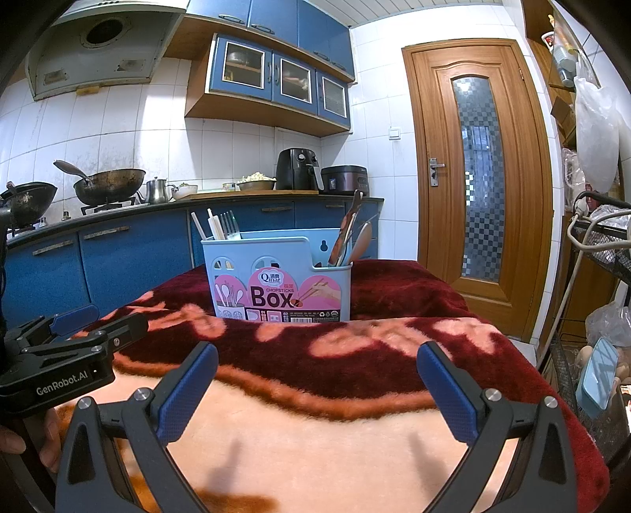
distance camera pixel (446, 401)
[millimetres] About 75 millimetres.
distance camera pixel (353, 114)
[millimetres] About 1493 millimetres.
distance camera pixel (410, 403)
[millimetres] About 148 millimetres.
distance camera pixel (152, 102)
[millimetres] About 805 millimetres.
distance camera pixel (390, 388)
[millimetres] About 167 millimetres.
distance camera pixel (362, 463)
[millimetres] About 105 millimetres.
